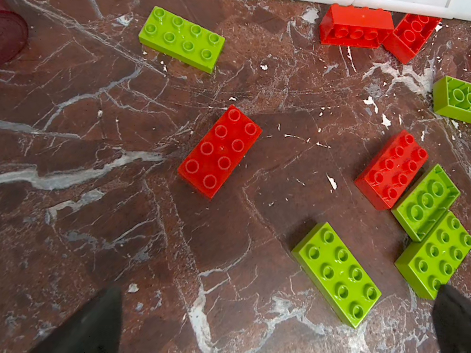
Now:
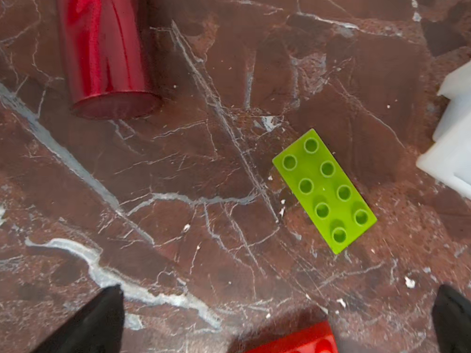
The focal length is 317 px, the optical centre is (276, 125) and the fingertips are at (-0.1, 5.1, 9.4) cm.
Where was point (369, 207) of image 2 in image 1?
[216, 33]
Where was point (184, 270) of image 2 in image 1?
[115, 140]
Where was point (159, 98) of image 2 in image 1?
[25, 31]
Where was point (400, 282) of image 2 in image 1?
[259, 69]
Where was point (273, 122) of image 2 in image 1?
[127, 18]
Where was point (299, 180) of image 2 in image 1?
[163, 36]
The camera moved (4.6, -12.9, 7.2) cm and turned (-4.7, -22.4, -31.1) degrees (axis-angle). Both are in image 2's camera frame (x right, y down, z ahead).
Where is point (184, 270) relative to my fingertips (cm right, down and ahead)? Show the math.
Same point in image 1: (115, 140)
Lens distortion: small
With the camera's turn undone = (115, 140) rotated by (4.7, 22.4, 31.1) degrees = (265, 69)
Parallax in y = 69 - 270 = -201 px
Pixels from centre = 69 - 125 = -56 px
Depth = (focal length · move down - pixels from centre · move ahead) / parallax = (317 · (-12.9) - (-56) · 7.2) / (-201) = (-4089.3 - (-403.2)) / (-201) = -3686.1 / (-201) = 18.3 cm
Right of the camera ≈ -5.4 cm
Down from the camera ≈ 7.9 cm
From the fingertips = (right, down, depth) - fingertips = (-5.4, 7.9, 18.3) - (-0.1, 5.1, 9.4) = (-5.3, 2.8, 8.9) cm
Would closing now pinch that exact spot? no
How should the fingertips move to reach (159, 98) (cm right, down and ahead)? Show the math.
Same point in image 1: (25, 31)
Lens distortion: small
With the camera's turn undone = (25, 31) rotated by (4.7, 22.4, 31.1) degrees = (250, -52)
Parallax in y = -52 - 98 = -150 px
Pixels from centre = -52 - 125 = -177 px
Depth = (focal length · move down - pixels from centre · move ahead) / parallax = (317 · (-12.9) - (-177) · 7.2) / (-150) = (-4089.3 - (-1274.4)) / (-150) = -2814.9 / (-150) = 18.8 cm
Right of the camera = (x - centre x) · depth / focal length = (159 - 276) · 18.8 / 317 = -6.9 cm
Down from the camera = (y - centre y) · depth / focal length = (98 - 125) · 18.8 / 317 = -1.6 cm
From the fingertips = (right, down, depth) - fingertips = (-6.9, -1.6, 18.8) - (-0.1, 5.1, 9.4) = (-6.8, -6.7, 9.4) cm
Would closing now pinch that exact spot? no
